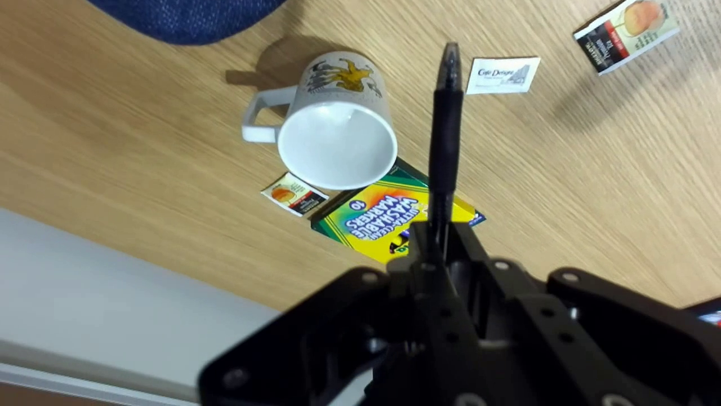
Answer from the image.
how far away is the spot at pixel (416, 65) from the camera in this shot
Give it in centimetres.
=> 36.4 centimetres
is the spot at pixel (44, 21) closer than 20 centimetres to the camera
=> no
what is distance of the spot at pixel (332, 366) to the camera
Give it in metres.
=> 0.105 metres
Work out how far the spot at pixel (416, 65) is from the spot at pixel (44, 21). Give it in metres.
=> 0.314 metres
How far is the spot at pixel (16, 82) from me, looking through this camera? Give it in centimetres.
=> 38.9 centimetres
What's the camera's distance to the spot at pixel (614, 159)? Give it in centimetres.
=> 44.3 centimetres
